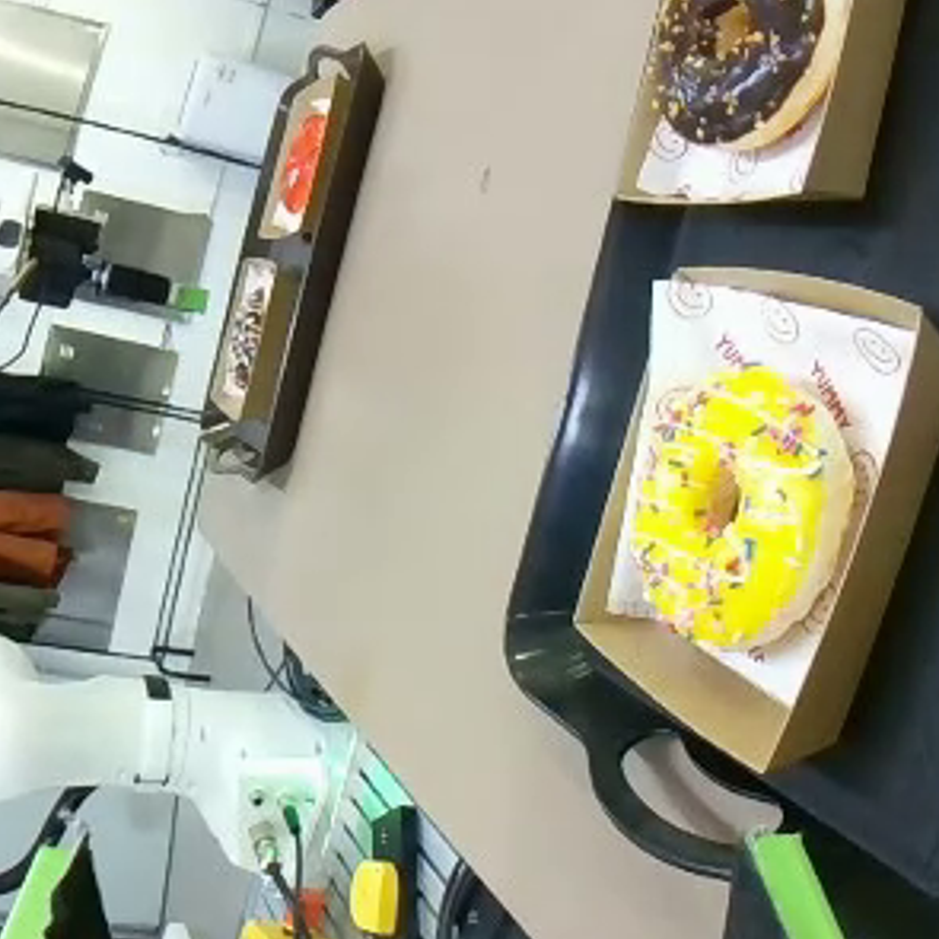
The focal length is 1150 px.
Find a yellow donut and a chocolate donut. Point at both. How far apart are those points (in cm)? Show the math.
Yellow donut: pixel (746, 494), depth ≈ 36.2 cm
Chocolate donut: pixel (746, 17), depth ≈ 39.4 cm
Difference across the image ≈ 18.5 cm
Depth difference = 39.4 − 36.2 = 3.2 cm
Total distance = √(difference across the image² + depth difference²) = √(18.5² + 3.2²) = 18.8 cm
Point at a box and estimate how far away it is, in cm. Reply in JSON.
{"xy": [765, 733], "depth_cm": 34.7}
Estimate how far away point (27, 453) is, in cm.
409.9
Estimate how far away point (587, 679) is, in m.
0.479
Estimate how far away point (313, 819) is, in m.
1.114
